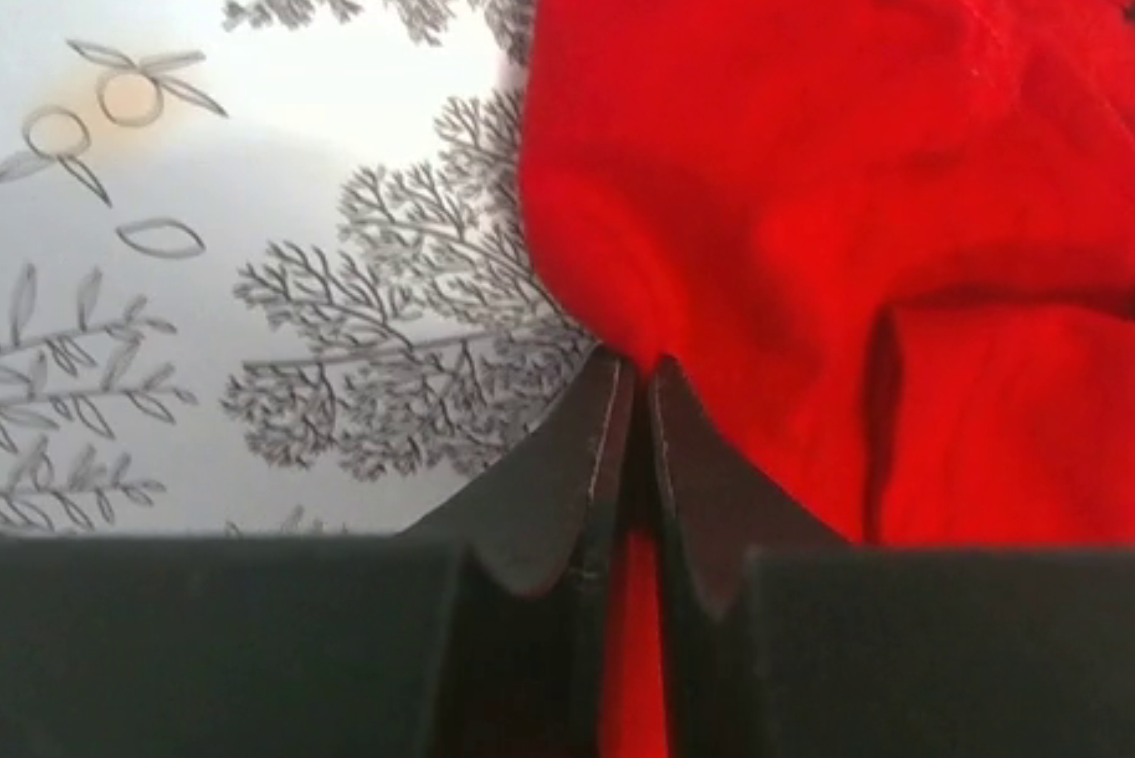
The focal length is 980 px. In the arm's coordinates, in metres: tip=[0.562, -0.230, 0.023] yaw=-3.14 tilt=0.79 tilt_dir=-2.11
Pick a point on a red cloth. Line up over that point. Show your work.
Red cloth: pixel (1019, 267)
Spot straight below the gripper: (628, 366)
Offset right in the picture ≈ 0.078 m
Offset up in the picture ≈ 0.009 m
Picture right, in the arm's axes = (cos(yaw), sin(yaw)) = (cos(-3.14), sin(-3.14)) = (-1.000, -0.002)
Picture up, in the arm's axes = (-sin(yaw), cos(yaw)) = (0.002, -1.000)
Move = offset right × picture right + offset up × picture up = 0.078 × (-1.000, -0.002) + 0.009 × (0.002, -1.000) = (-0.078, -0.009) m
Target = tip + move = (0.562, -0.230) + (-0.078, -0.009) = (0.484, -0.239) m
Length of the move = √((-0.078)² + (-0.009)²) = 0.079 m
Lined up before moving (within 0.02 m)? 0.079 ≥ 0.02, so no
